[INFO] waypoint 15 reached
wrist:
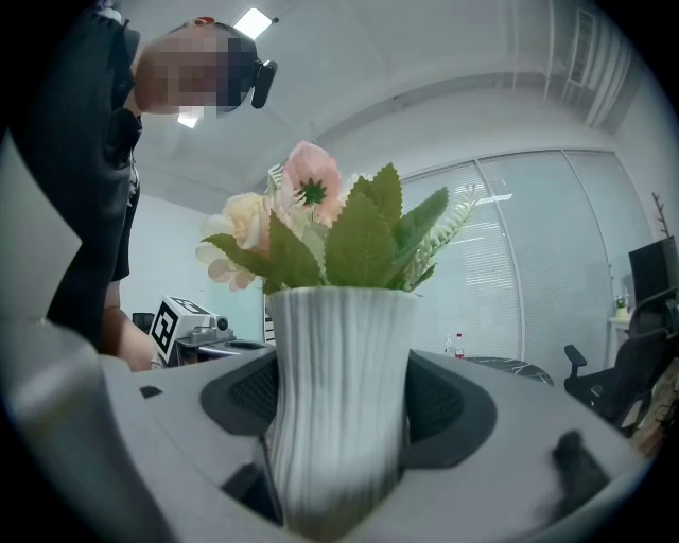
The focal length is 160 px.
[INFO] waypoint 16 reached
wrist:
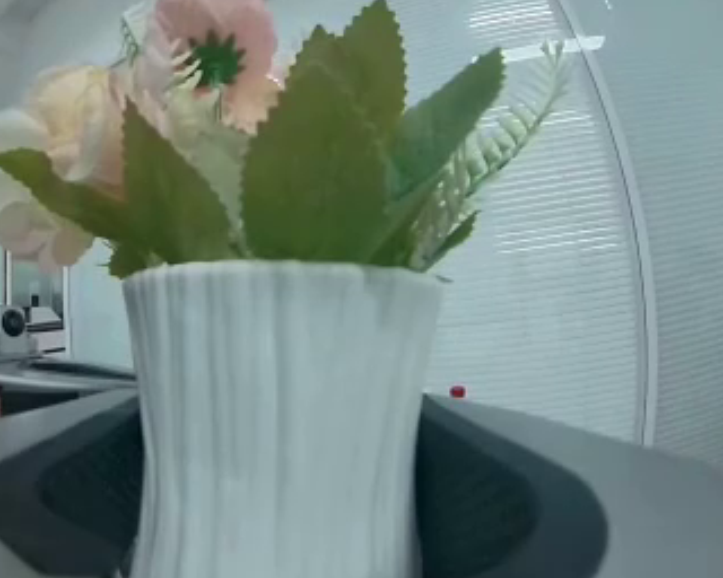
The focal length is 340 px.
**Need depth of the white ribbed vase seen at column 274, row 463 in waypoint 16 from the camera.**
0.2 feet

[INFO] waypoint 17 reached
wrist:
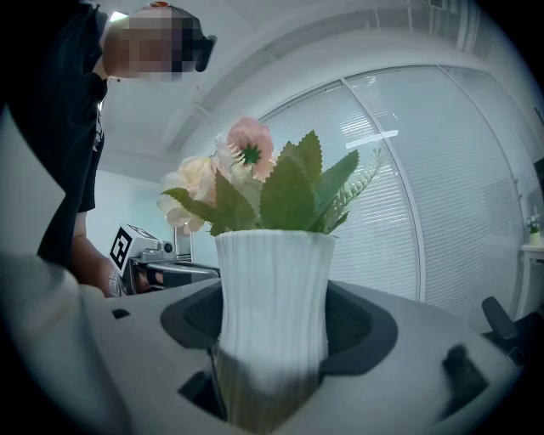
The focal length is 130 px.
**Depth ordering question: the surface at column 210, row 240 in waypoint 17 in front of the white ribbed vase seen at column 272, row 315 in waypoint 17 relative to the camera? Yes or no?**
No

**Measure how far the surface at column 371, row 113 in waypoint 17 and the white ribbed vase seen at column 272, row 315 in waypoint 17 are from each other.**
3.7 feet

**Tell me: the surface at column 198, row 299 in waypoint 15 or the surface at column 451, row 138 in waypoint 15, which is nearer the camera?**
The surface at column 451, row 138 in waypoint 15

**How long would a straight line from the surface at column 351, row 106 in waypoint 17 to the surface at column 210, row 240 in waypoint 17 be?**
6.0 feet

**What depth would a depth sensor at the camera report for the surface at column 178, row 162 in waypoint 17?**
7.8 feet

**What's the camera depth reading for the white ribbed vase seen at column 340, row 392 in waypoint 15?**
0.2 feet

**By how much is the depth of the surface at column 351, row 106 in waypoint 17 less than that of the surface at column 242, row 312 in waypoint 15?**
5.2 feet

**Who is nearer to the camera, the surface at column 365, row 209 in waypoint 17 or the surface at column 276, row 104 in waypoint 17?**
The surface at column 365, row 209 in waypoint 17

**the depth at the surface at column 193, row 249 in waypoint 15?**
6.1 feet

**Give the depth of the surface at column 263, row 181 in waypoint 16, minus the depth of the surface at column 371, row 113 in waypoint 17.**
-1.7 feet

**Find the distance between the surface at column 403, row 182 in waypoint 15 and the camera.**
4.9 feet

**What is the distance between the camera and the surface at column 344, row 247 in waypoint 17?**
2.3 feet

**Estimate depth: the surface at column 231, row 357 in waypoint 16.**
0.2 feet

